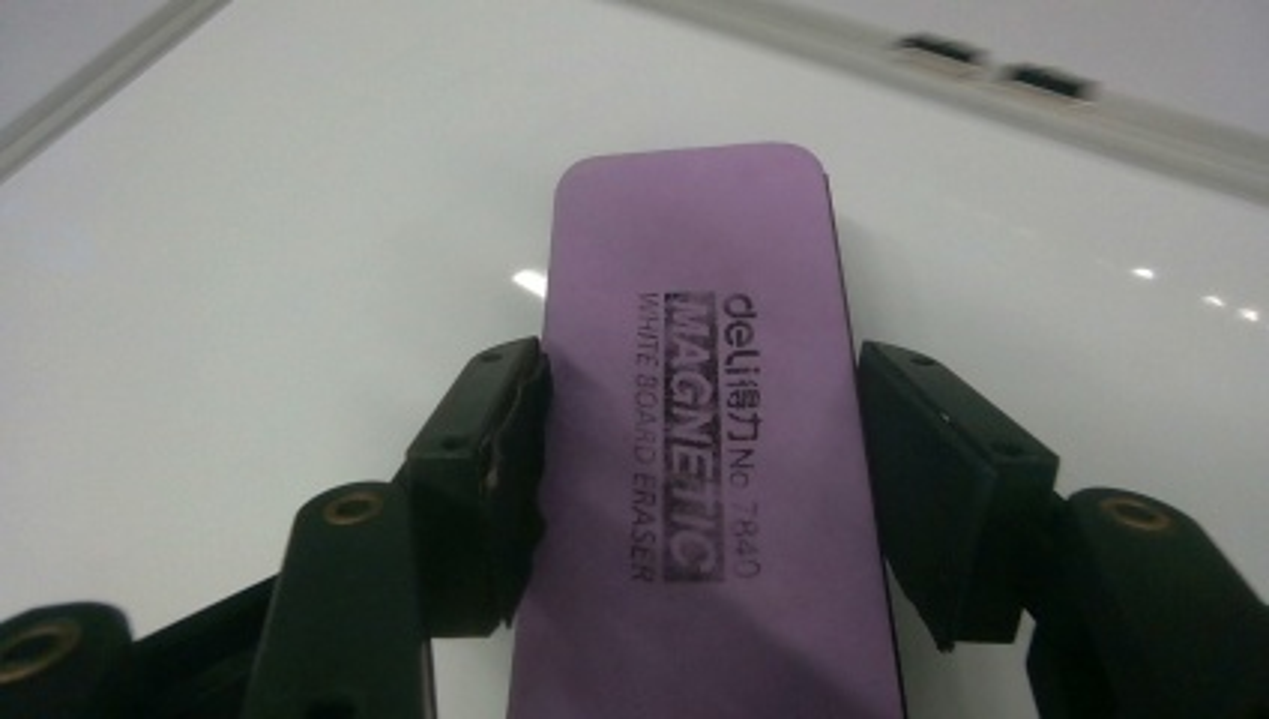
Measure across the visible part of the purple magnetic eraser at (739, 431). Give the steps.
True size ≈ 4.1 cm
Opposite edges: (549, 431), (860, 431)
Size in pixels = 860 - 549 = 311 px
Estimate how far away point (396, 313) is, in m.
0.151
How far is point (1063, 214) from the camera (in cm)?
14.0
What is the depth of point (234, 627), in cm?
6.1
